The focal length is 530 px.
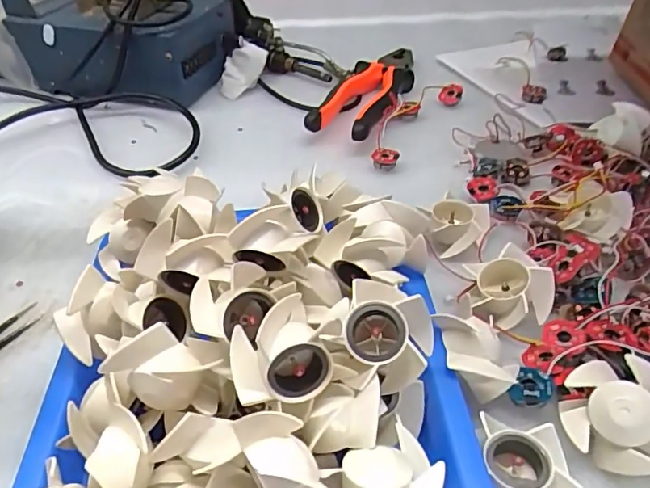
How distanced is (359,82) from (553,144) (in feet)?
0.54

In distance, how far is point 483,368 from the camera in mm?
225

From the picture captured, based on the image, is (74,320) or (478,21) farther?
(478,21)

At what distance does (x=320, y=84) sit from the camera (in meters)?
0.50

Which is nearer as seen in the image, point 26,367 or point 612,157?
point 26,367

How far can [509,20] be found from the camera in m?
0.61

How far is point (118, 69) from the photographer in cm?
46.2

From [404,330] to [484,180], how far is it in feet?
0.60

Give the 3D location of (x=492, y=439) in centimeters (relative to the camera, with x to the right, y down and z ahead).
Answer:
(6.7, 7.8, 21.4)

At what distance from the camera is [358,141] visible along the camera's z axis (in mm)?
405

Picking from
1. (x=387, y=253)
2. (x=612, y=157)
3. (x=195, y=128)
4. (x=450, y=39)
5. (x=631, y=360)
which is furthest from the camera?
(x=450, y=39)

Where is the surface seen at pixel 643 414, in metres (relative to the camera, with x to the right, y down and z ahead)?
(0.124, 0.066, 0.212)

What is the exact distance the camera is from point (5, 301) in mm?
301

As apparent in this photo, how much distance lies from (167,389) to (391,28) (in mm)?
544

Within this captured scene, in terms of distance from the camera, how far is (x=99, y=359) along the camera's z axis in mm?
223

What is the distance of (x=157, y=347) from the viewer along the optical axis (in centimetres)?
18.9

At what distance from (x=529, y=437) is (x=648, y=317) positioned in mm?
98

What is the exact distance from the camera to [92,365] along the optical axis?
8.75 inches

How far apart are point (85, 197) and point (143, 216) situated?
13.1 cm

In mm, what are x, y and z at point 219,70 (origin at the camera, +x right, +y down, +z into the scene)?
(-100, -163, 493)

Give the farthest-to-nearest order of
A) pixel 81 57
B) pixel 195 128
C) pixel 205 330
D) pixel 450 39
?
pixel 450 39 → pixel 81 57 → pixel 195 128 → pixel 205 330

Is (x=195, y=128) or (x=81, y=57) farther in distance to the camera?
(x=81, y=57)

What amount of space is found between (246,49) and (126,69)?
0.11 meters
